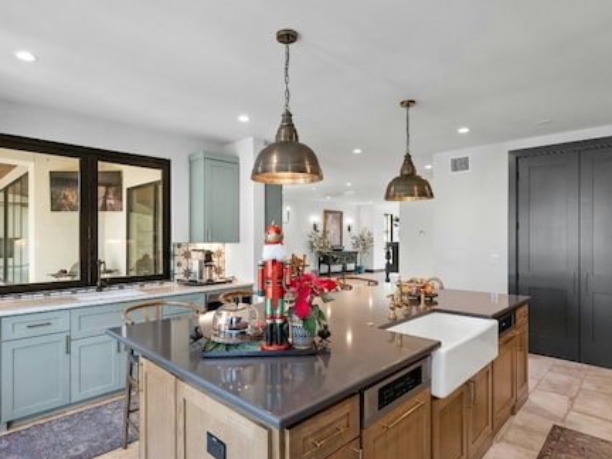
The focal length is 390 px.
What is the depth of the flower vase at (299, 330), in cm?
171.6
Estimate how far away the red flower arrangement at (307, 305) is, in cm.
169.2
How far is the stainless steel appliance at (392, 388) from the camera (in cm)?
157.6
